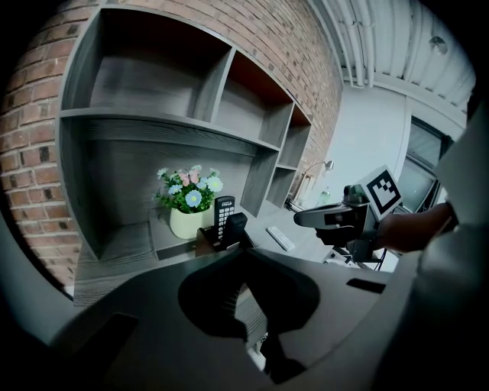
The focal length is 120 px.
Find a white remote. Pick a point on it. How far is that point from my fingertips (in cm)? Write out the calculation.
Where the fingertips would meet: pixel (251, 247), depth ≈ 11.0 cm
White remote: pixel (280, 239), depth ≈ 44.1 cm
Ahead = object depth − fingertip depth = 44.1 − 11.0 = 33.1 cm
Right of the fingertips ≈ 14.5 cm
Down from the fingertips ≈ 13.0 cm
Total distance = √(ahead² + right² + down²) = √(33.1² + 14.5² + 13.0²) = 38.4 cm
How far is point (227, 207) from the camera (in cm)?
26.1
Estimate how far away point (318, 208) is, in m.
0.200
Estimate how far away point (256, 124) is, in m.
0.472
